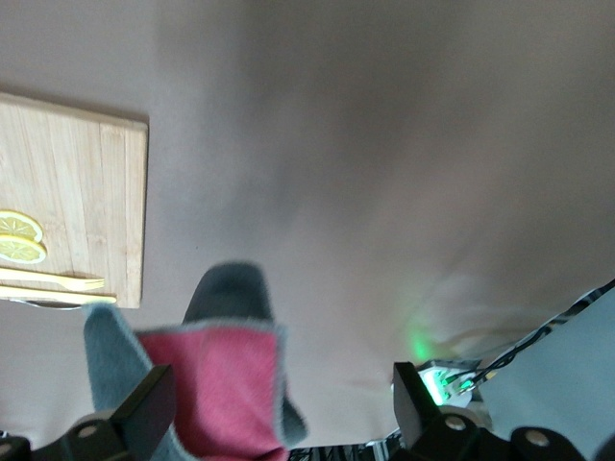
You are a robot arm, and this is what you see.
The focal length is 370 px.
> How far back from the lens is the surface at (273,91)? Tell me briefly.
I'd say 0.371 metres.
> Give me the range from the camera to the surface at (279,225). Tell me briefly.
The surface at (279,225) sits about 0.511 metres away.
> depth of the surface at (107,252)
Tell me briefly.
About 0.493 metres.
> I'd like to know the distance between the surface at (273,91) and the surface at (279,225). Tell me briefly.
Just about 0.192 metres.
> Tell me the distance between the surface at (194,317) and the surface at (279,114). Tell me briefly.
Somewhere around 0.239 metres.
